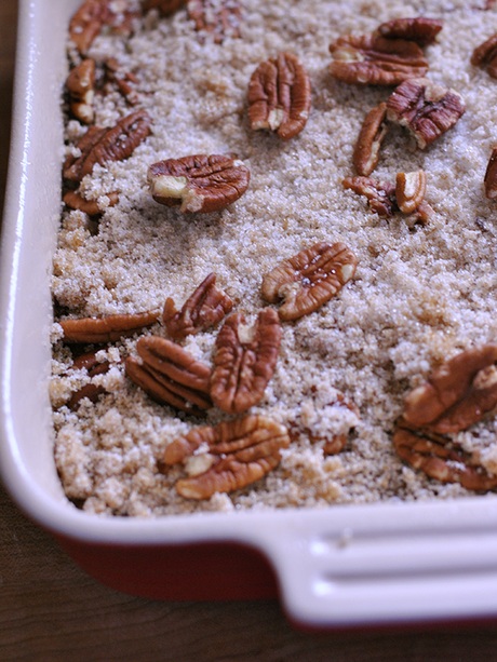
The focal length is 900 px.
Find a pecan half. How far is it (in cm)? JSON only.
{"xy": [227, 455], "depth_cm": 21.8}
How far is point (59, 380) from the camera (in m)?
0.23
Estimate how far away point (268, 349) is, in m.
0.23
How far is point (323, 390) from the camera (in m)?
0.23
